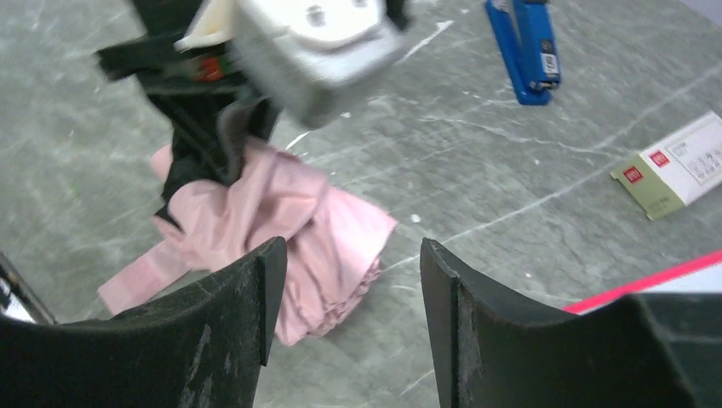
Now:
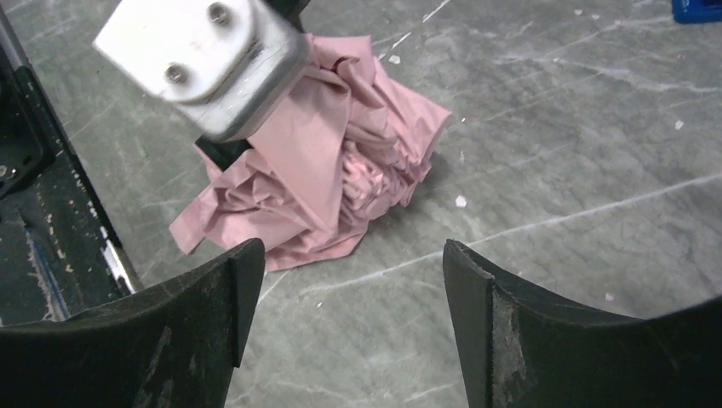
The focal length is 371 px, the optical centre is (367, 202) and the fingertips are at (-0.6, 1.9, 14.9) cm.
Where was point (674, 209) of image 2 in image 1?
[548, 212]
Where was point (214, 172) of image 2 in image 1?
[179, 204]
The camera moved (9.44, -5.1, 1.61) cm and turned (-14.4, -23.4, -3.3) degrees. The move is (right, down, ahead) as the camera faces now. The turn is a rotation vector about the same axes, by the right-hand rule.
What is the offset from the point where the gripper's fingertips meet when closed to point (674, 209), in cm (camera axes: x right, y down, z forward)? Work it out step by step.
Same point in image 1: (548, 212)
Lens distortion: small
Without the rotation = (548, 212) rotated by (14.4, 23.4, 3.3) degrees = (812, 122)
Disparity in x = 812 - 674 = 138 px
Pixels from centre = 812 - 367 = 445 px
Depth = (focal length · move right - pixels from centre · move ahead) / disparity = (371 · 9.44 - 445 · 1.61) / 138 = (3502.24 - 716.45) / 138 = 2785.79 / 138 = 20.2 cm
Right of the camera ≈ 17.0 cm
Down from the camera ≈ 0.4 cm
From the fingertips = (right, down, depth) - fingertips = (17.0, 0.4, 20.2) - (-0.6, 1.9, 14.9) = (17.6, -1.5, 5.3) cm
Between the fingers? no
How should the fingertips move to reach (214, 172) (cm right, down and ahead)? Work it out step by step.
Same point in image 1: (179, 204)
Lens distortion: small
Without the rotation = (179, 204) rotated by (14.4, 23.4, 3.3) degrees = (345, 107)
Disparity in x = 345 - 214 = 131 px
Pixels from centre = 345 - 367 = -22 px
Depth = (focal length · move right - pixels from centre · move ahead) / disparity = (371 · 9.44 - (-22) · 1.61) / 131 = (3502.24 - (-35.42)) / 131 = 3537.66 / 131 = 27.0 cm
Right of the camera ≈ -11.3 cm
Down from the camera ≈ -2.1 cm
From the fingertips = (right, down, depth) - fingertips = (-11.3, -2.1, 27.0) - (-0.6, 1.9, 14.9) = (-10.7, -4.0, 12.1) cm
Between the fingers? no
